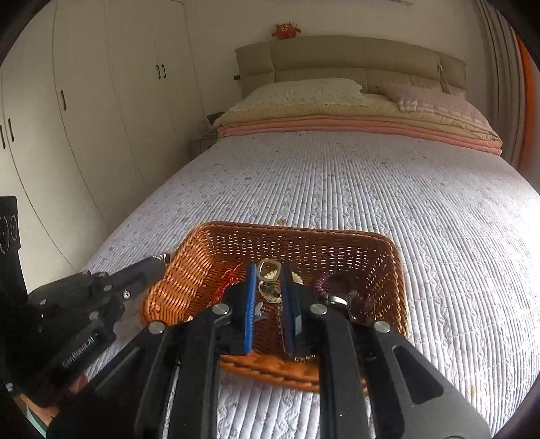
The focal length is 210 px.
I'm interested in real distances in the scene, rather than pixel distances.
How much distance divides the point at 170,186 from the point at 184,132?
1217mm

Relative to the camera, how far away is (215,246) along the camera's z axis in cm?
32.2

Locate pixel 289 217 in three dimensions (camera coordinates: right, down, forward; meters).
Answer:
(0.038, -0.004, 0.405)

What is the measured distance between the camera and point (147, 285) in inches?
4.81

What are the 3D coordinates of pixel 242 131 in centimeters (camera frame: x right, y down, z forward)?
(-14.1, -46.2, 101.2)

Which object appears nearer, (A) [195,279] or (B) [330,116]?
(A) [195,279]

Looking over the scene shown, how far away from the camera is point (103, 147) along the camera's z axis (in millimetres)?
885

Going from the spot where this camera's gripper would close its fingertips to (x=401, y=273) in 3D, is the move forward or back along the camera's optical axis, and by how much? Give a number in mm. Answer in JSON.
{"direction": "forward", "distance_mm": 61}

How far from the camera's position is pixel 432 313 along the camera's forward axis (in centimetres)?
19.3

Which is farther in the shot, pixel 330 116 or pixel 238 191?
pixel 330 116

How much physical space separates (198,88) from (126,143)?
3.241 ft

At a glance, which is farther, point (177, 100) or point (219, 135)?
point (177, 100)

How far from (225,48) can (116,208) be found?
156.4 centimetres

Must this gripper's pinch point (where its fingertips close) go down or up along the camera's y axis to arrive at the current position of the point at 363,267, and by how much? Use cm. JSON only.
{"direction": "down", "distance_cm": 2.8}

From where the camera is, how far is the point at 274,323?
0.726 feet

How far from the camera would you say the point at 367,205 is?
15.74 inches

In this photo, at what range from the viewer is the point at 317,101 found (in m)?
0.883

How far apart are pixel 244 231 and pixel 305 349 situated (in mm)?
237

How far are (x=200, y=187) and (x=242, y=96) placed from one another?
1.282m

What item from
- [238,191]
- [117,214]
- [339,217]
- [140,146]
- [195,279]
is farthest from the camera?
[140,146]

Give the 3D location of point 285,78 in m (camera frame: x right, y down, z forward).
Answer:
(0.116, -1.028, 1.257)

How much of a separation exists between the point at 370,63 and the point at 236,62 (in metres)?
1.101

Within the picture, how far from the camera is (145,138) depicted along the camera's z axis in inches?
47.16

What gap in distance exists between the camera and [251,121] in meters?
0.993

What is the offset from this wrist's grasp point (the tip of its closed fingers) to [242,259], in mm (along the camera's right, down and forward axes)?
(-43, 24, 185)

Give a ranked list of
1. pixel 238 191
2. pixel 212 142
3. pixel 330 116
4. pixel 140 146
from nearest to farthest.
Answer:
1. pixel 238 191
2. pixel 330 116
3. pixel 140 146
4. pixel 212 142

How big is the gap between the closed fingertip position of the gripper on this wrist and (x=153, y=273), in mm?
85
